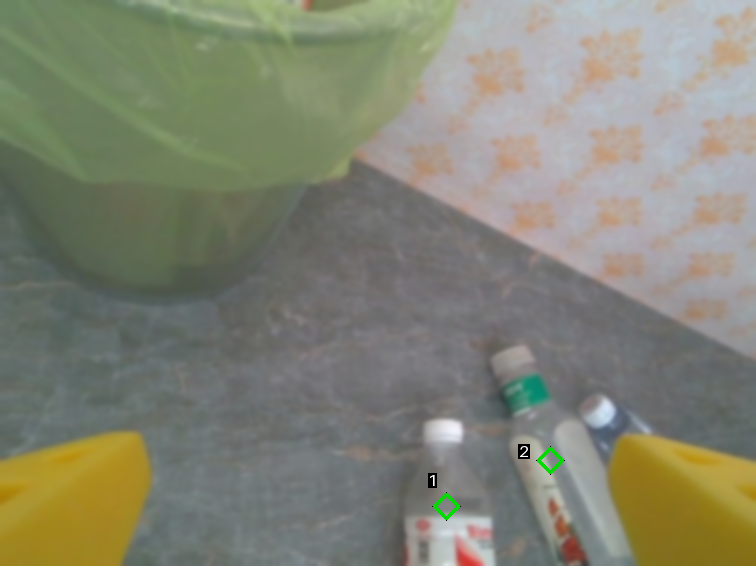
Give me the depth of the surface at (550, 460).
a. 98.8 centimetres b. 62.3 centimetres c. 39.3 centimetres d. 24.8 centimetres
c.
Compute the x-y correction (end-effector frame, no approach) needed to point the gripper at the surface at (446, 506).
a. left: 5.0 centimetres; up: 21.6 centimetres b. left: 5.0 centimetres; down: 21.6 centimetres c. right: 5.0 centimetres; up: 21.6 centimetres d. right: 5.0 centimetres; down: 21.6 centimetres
d.
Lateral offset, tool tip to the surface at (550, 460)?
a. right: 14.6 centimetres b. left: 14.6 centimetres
a.
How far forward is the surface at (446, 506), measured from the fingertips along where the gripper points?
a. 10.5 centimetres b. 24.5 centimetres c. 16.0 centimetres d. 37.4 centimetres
c.
